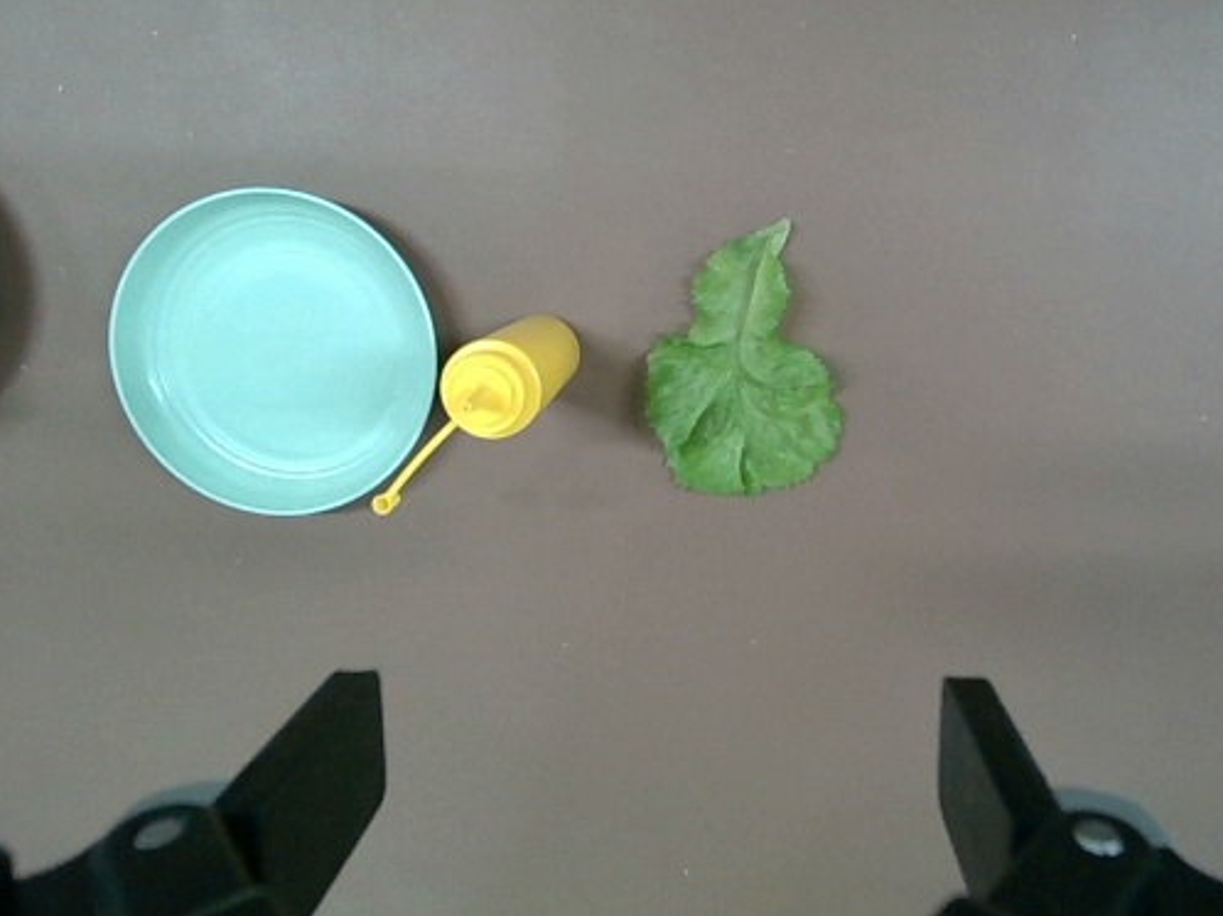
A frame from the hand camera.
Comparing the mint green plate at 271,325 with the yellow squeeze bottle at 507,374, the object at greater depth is the mint green plate.
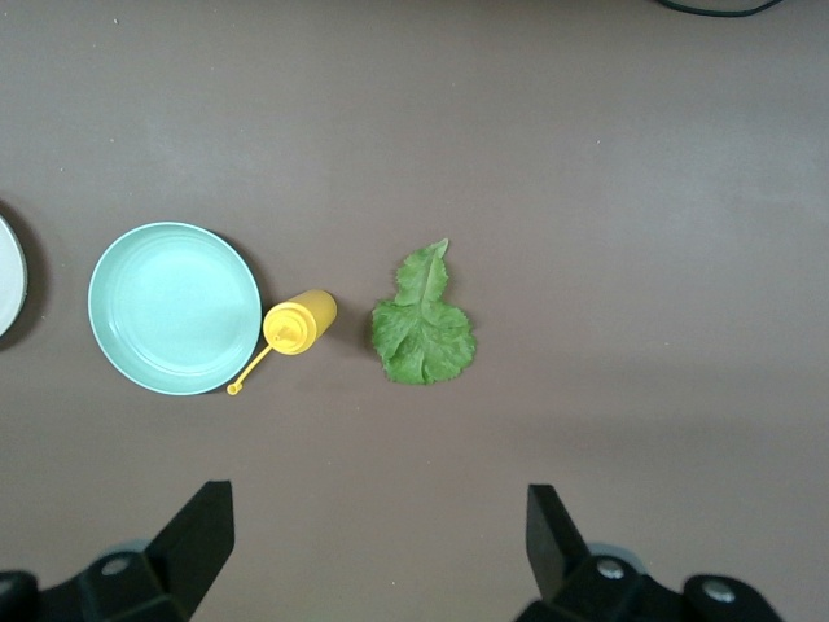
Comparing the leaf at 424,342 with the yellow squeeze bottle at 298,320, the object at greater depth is the leaf.
